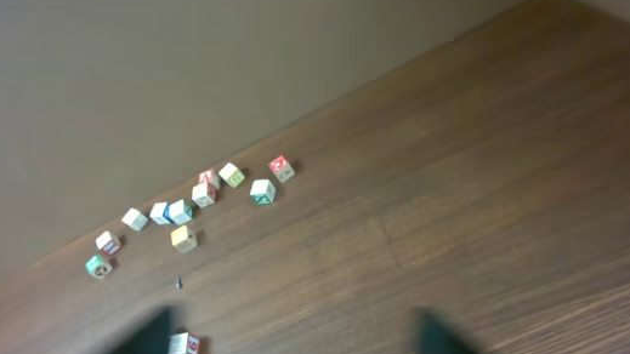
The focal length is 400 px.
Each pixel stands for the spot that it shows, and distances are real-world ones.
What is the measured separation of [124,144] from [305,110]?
34.6 cm

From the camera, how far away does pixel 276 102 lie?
745 millimetres

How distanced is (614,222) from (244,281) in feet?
1.57

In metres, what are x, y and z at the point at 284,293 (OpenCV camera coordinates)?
(-0.043, 0.165, 0.552)

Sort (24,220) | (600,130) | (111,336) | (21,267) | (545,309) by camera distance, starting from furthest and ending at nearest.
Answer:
(21,267), (24,220), (111,336), (600,130), (545,309)

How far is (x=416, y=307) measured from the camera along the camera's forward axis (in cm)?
47.7

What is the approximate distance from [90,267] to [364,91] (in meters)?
0.61

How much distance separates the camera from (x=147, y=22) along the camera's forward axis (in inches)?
23.01

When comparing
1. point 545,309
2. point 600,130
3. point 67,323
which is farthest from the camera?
point 67,323

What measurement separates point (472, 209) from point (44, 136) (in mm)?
695

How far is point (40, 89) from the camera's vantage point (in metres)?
0.60

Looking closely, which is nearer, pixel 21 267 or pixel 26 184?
pixel 26 184

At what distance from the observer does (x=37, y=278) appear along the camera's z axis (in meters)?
0.78

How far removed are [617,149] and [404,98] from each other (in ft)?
1.03

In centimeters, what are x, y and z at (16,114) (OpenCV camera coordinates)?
(-48.7, -10.2, 61.3)

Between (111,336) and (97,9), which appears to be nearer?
(97,9)

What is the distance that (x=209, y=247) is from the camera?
0.66m

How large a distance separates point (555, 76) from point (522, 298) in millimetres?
366

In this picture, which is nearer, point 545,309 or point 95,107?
point 545,309

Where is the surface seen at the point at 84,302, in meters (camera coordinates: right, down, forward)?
(-0.419, 0.228, 0.687)

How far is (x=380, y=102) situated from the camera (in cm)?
72.8

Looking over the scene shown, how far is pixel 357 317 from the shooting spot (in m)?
0.50

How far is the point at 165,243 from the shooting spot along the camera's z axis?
70.2cm
